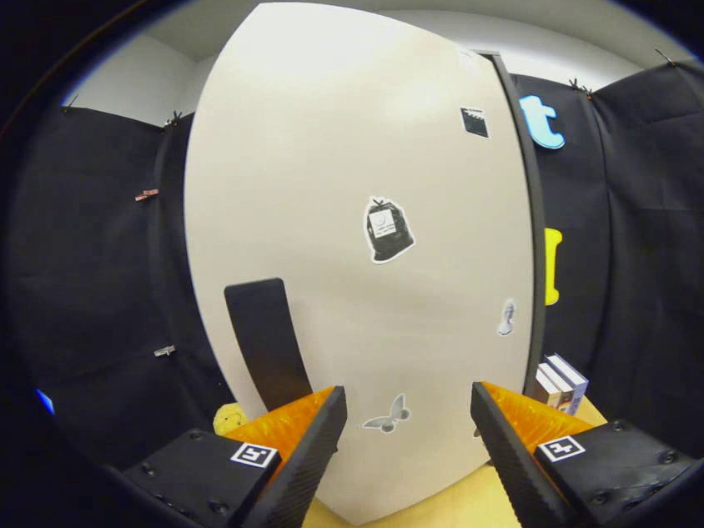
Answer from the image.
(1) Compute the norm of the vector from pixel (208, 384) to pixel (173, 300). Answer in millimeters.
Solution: 412
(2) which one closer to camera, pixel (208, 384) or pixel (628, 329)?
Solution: pixel (628, 329)
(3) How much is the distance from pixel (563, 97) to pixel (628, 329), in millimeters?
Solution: 1145
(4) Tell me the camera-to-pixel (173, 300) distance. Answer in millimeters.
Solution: 916
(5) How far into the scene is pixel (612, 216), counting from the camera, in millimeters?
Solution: 685
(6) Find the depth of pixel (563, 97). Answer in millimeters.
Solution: 662
